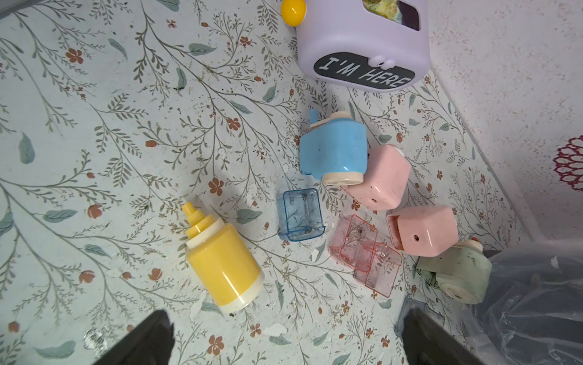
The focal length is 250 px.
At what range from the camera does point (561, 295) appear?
0.326 m

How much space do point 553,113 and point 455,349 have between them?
60.2cm

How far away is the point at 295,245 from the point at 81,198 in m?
0.231

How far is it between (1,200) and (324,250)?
329mm

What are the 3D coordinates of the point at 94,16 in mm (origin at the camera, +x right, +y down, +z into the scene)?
(-202, -160, 257)

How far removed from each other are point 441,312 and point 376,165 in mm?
309

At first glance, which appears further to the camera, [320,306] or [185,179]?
[320,306]

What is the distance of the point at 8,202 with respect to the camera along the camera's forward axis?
0.216 metres

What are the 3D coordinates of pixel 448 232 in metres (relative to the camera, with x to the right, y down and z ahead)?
(0.216, 0.065, 0.337)

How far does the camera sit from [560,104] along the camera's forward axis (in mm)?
436

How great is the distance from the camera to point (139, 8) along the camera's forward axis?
275 millimetres

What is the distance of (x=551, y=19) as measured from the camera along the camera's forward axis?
37.7cm

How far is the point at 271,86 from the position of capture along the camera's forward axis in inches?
13.11

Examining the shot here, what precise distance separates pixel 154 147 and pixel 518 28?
58.1 centimetres

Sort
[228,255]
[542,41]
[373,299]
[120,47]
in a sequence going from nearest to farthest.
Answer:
[228,255]
[120,47]
[373,299]
[542,41]

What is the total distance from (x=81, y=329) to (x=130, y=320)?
0.038 m

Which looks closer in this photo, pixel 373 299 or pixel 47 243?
pixel 47 243

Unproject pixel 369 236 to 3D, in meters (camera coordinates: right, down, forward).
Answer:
(0.120, 0.077, 0.378)

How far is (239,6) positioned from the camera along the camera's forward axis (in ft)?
1.066

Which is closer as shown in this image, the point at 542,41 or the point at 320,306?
the point at 320,306

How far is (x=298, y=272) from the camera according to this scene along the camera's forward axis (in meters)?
0.323

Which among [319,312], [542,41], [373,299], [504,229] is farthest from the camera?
[504,229]

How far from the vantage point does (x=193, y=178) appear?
0.281 m
